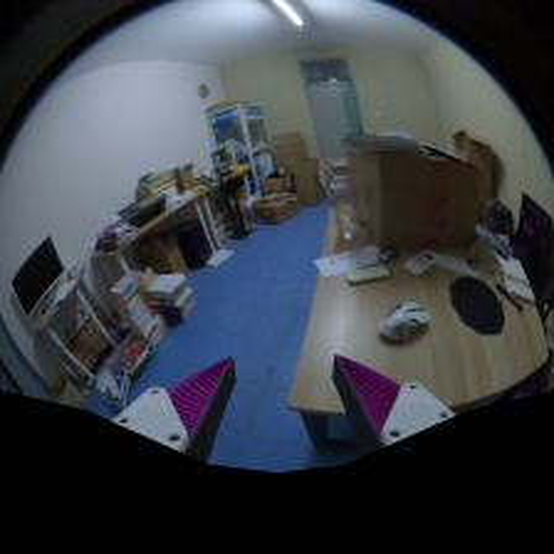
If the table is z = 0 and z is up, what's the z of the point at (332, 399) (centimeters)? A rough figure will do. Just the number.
0

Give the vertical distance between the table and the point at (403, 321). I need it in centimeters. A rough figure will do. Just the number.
4

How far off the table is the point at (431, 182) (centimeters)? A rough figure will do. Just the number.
23

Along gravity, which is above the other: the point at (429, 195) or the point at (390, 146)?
point at (390, 146)

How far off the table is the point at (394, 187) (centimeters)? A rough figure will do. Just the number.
21

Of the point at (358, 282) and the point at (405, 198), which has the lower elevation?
point at (358, 282)

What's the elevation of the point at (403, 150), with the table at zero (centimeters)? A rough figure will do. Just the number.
32

